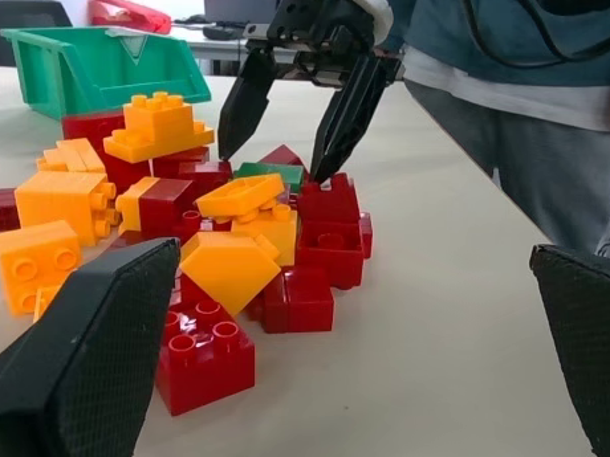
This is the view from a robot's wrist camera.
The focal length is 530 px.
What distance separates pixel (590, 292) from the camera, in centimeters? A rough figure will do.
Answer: about 8 cm
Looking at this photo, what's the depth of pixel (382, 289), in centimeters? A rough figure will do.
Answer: about 28 cm
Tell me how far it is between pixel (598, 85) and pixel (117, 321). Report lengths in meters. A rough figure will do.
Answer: about 0.87 m
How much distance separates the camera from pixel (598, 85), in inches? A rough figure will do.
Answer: about 30 in
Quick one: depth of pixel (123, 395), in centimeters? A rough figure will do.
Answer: about 7 cm
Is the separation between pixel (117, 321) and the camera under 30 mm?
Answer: no
